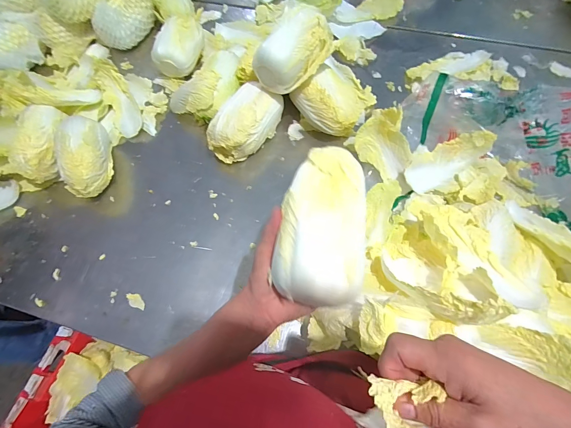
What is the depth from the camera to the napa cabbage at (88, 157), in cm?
63.2
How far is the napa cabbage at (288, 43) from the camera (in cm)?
59.0
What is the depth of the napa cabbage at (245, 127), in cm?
65.4
